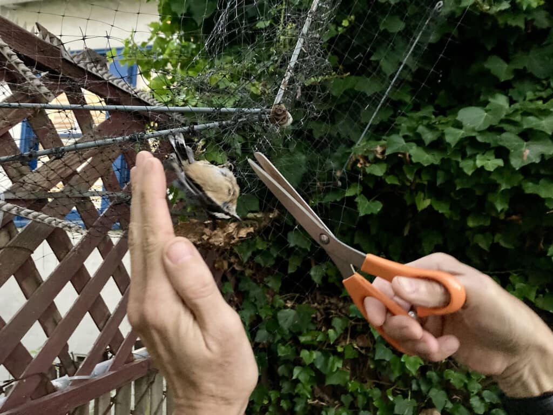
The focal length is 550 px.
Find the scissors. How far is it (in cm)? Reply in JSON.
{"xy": [355, 256], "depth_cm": 39.9}
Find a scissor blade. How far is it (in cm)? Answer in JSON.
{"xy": [313, 225], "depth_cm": 40.9}
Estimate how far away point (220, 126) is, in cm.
39.0
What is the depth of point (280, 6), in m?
0.46
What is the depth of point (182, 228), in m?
0.56
